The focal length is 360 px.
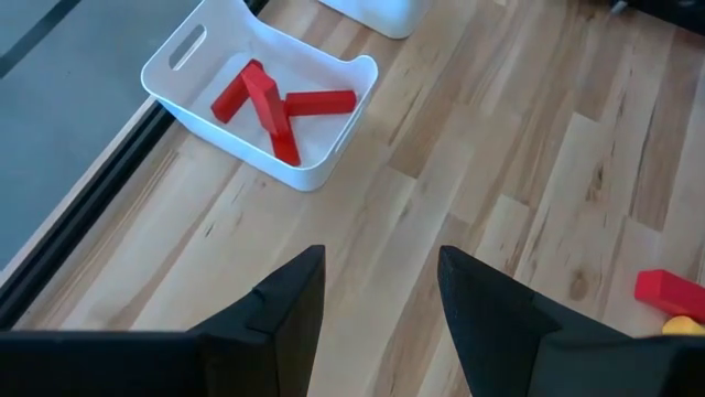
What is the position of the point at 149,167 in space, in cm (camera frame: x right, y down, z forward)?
(-22.4, -3.8, 38.7)

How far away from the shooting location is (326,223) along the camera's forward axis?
14.81 inches

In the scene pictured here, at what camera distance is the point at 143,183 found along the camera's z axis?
0.380 m

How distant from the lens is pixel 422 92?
0.432 metres

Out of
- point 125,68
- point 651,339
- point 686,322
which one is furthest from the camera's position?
point 125,68

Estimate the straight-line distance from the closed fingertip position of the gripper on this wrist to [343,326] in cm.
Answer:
25.7

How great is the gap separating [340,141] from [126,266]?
0.248 meters

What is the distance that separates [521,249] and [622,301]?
113mm

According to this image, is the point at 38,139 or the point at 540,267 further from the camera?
the point at 38,139

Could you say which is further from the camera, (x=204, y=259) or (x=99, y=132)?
(x=99, y=132)

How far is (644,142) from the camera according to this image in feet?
1.386

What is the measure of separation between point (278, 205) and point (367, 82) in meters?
0.159

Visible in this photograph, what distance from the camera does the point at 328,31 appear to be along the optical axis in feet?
1.489

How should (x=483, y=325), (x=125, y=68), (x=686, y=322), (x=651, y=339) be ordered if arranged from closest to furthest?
(x=651, y=339), (x=483, y=325), (x=686, y=322), (x=125, y=68)

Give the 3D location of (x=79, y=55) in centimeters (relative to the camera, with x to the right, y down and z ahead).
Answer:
(-113.8, -60.4, 145.9)

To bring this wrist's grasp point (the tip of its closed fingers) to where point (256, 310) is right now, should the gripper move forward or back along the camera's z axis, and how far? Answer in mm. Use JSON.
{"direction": "back", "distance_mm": 43}

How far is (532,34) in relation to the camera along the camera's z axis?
467 mm

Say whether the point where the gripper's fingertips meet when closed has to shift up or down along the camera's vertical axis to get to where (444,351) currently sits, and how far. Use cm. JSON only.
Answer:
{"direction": "down", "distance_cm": 12.4}

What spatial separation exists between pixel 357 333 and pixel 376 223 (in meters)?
0.112

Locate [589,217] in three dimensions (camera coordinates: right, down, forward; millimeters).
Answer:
(259, 18, 390)

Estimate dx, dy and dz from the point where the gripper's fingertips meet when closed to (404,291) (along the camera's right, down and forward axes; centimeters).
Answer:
(4.0, 7.1, 24.8)

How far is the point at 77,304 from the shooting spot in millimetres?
340

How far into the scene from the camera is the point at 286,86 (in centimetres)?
41.9

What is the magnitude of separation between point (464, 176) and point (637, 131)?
228 millimetres

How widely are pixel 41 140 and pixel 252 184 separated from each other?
1452mm

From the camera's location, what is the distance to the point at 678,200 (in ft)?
1.314

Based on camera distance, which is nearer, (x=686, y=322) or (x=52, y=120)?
(x=686, y=322)
